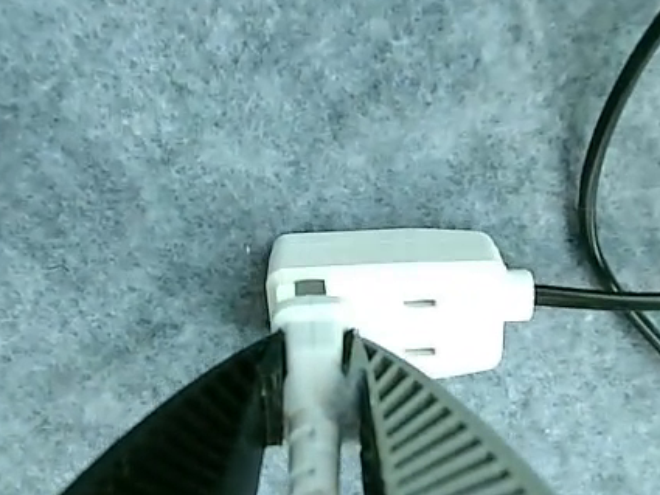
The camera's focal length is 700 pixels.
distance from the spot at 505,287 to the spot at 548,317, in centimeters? 2.8 centimeters.
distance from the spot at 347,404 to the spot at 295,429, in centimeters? 1.0 centimeters.
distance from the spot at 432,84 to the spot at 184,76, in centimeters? 5.0 centimeters.
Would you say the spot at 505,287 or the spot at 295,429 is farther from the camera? The spot at 505,287.
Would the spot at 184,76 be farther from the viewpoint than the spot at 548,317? No.
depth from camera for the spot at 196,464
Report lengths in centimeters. 9.7 centimeters.
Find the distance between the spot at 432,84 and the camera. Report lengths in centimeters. 14.4 centimeters.
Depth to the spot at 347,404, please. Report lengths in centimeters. 12.6 centimeters.
